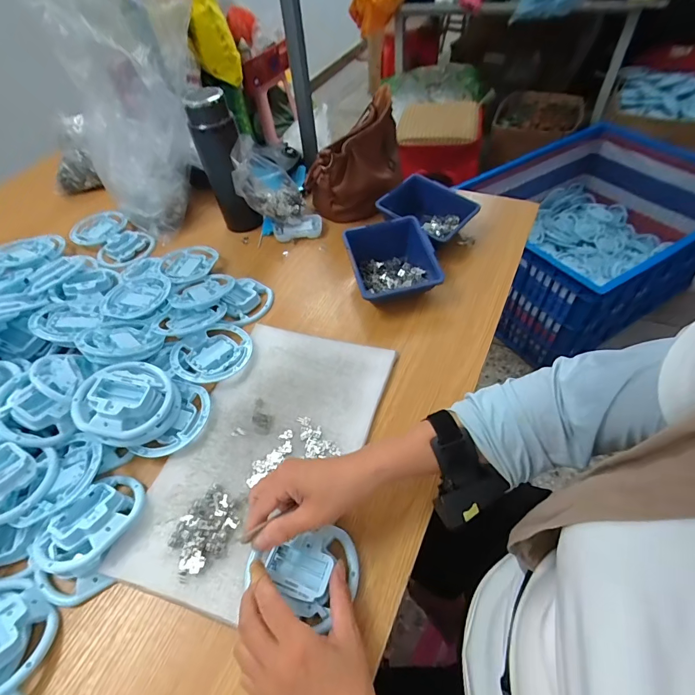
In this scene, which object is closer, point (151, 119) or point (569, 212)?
point (151, 119)

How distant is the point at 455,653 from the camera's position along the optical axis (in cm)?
59.5

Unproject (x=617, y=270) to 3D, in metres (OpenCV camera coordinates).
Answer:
(0.886, -0.254, 1.275)

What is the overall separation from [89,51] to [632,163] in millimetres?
1588

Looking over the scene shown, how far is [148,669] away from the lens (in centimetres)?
34.2

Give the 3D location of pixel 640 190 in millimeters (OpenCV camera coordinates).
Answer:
(1044, -559, 1381)

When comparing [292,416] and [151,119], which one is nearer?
[292,416]

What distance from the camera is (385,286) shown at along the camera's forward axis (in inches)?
23.40

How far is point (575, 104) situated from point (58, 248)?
1830 mm

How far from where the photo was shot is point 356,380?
501 mm

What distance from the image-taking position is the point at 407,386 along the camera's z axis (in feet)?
1.61

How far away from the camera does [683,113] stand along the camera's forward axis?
4.594 feet

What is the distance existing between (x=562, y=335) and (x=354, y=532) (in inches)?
38.25

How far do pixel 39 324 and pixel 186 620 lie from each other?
43.3 centimetres

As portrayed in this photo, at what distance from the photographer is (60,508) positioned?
395 millimetres

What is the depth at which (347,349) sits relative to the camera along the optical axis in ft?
1.74

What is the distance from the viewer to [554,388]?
331 mm

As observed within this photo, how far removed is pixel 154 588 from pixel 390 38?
208.2cm

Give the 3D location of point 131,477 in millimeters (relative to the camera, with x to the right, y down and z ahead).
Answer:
(-251, 151, 450)

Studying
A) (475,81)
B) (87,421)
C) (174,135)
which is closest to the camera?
(87,421)

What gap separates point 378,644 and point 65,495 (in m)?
0.34

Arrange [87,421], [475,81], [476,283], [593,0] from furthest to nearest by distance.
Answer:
[475,81]
[593,0]
[476,283]
[87,421]

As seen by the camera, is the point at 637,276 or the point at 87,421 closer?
the point at 87,421
